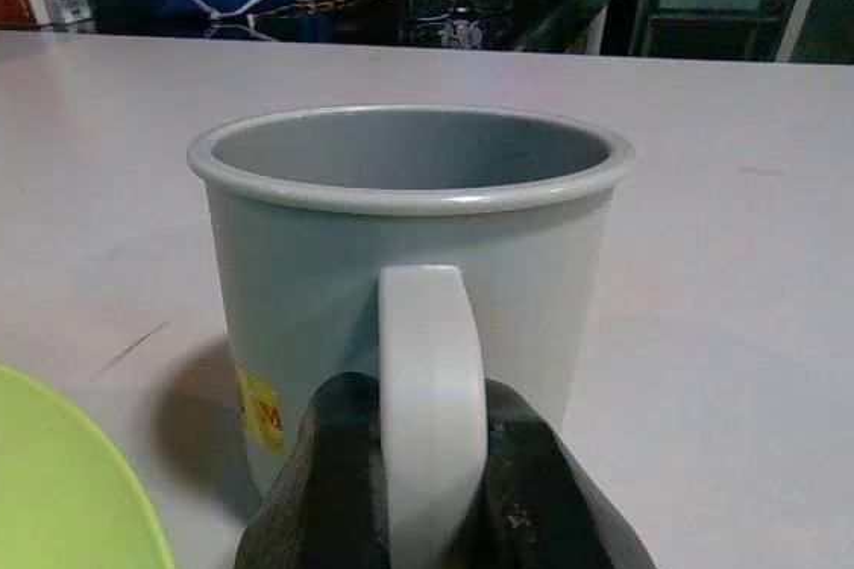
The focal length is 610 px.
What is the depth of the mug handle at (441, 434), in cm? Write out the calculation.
True size ≈ 1.2 cm
Edges: (381, 436), (485, 434)
Apparent size = √((485 − 381)² + (436 − 434)²) = 104 px
Depth = focal length × true size / apparent size = 610 × 1.2 / 104 = 7.0 cm
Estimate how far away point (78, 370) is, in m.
0.193
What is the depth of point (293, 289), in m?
0.107
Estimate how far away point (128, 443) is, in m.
0.166
